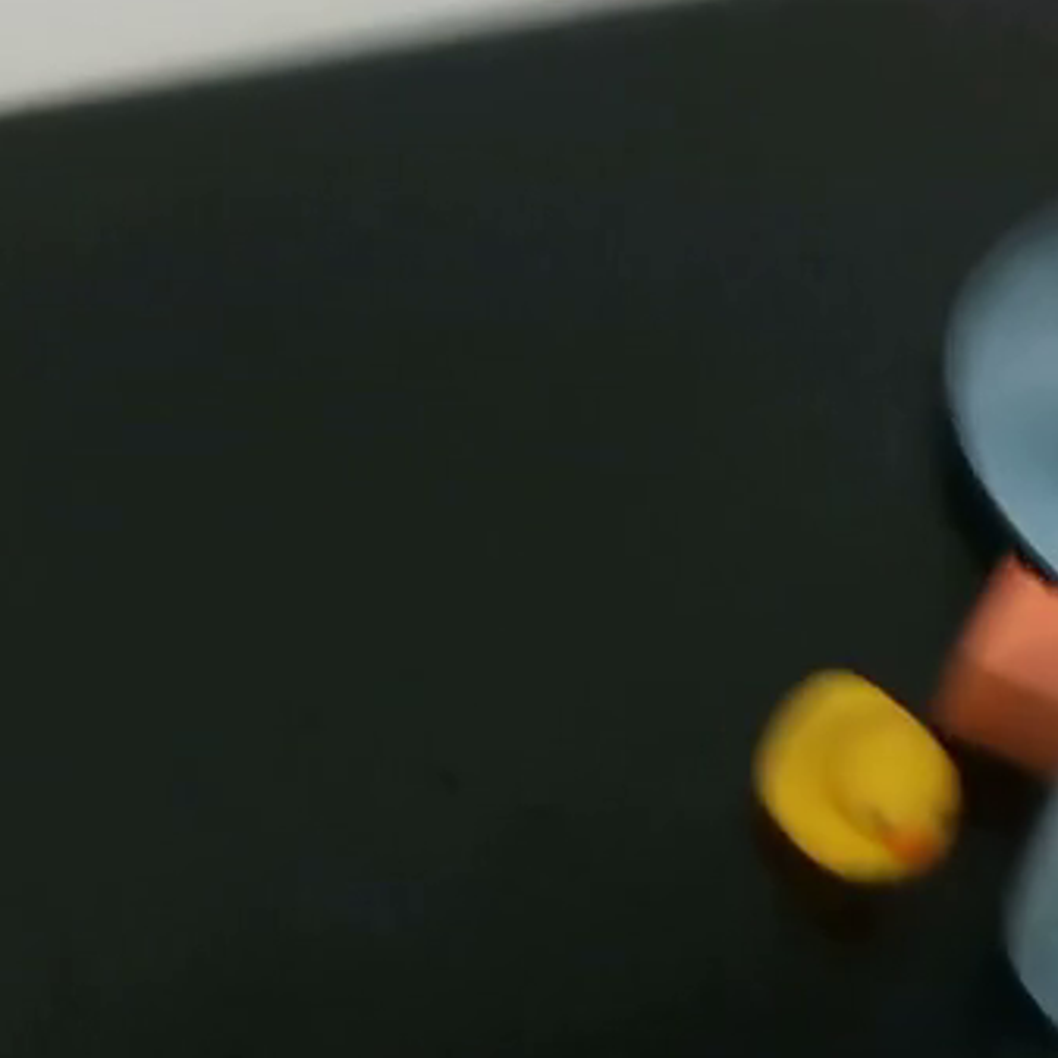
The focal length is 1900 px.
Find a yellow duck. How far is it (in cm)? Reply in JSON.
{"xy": [861, 789], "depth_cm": 48.0}
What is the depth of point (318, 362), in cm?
59.0
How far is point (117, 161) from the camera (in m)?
0.634
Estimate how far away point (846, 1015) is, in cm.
47.8
